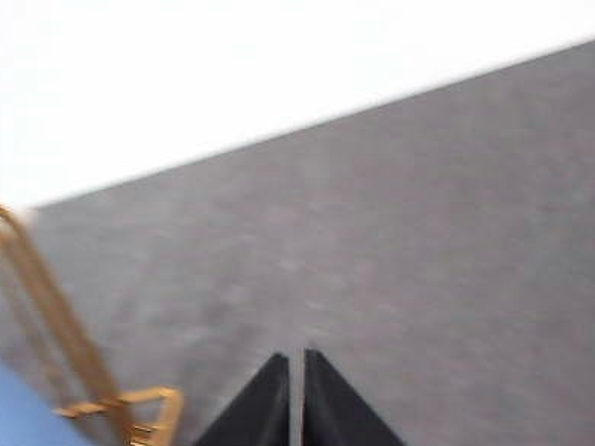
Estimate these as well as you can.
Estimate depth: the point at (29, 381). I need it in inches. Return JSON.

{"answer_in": 19.5}

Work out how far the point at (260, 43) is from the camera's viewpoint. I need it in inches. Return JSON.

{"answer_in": 27.3}

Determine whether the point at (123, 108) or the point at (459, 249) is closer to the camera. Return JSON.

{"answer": "point at (459, 249)"}

